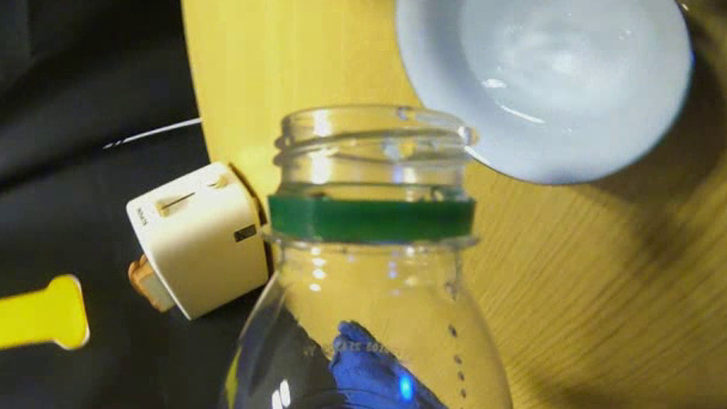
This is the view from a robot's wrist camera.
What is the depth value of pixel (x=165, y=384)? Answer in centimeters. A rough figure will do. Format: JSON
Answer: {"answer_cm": 40}
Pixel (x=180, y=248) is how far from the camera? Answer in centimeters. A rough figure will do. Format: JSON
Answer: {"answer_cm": 43}
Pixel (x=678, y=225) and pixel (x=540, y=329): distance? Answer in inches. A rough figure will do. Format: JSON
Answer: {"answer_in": 4}
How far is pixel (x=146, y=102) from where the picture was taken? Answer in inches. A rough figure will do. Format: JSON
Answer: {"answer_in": 24}
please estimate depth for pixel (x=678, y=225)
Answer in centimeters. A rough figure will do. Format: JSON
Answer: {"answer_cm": 11}
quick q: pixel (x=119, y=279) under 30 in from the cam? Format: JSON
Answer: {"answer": true}
